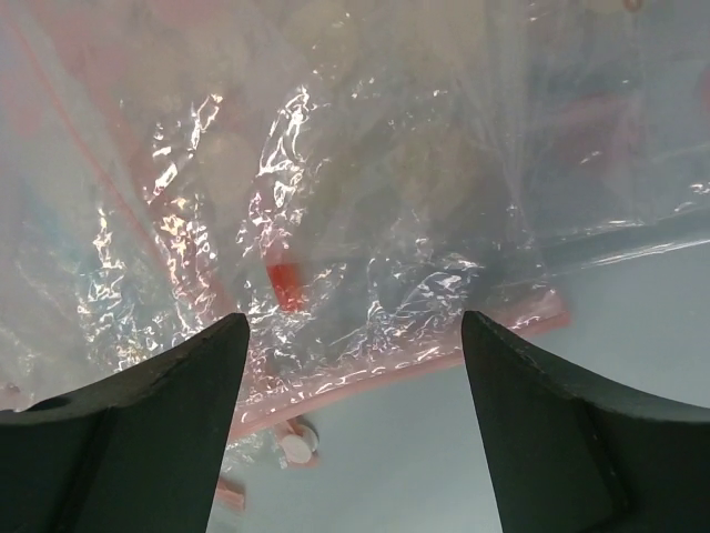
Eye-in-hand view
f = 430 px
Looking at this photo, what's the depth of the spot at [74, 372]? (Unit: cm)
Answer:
Approximately 24.2 centimetres.
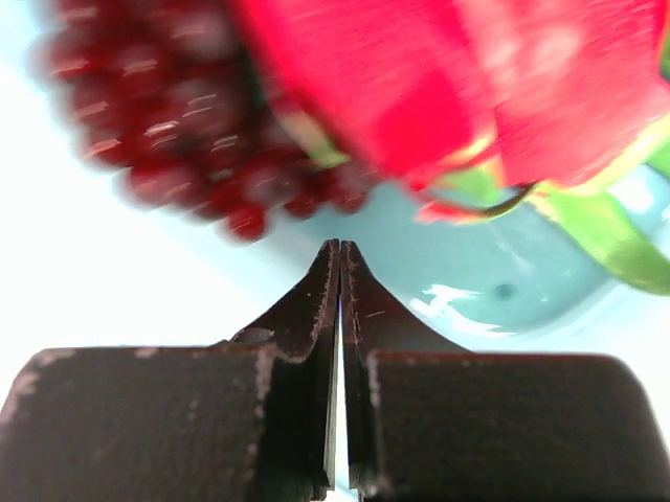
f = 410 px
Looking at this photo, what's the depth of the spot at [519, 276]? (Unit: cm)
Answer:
Approximately 19.7 centimetres.
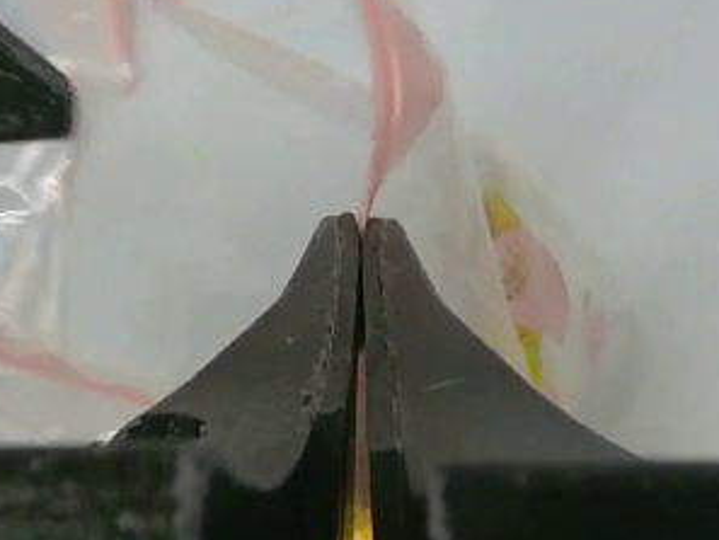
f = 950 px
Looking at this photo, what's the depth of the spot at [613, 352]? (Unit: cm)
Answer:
Approximately 44.1 centimetres.
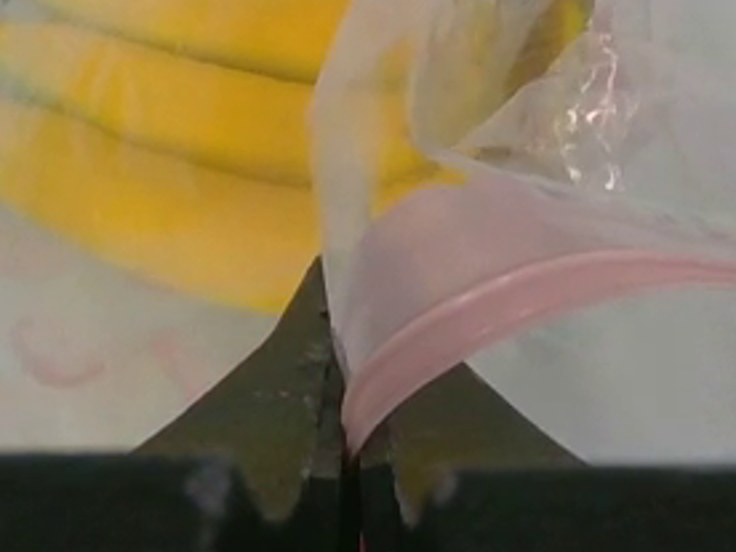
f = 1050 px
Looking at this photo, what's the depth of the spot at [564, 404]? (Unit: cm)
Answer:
Approximately 35.9 centimetres.
